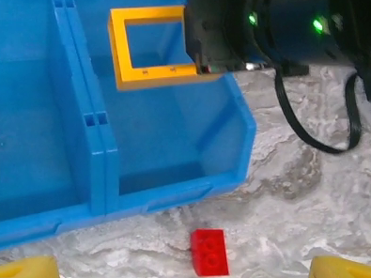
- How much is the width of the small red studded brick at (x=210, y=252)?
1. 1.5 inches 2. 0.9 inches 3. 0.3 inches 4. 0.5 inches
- 1. 1.5 inches
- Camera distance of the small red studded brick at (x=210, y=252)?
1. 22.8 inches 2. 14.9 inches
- 2. 14.9 inches
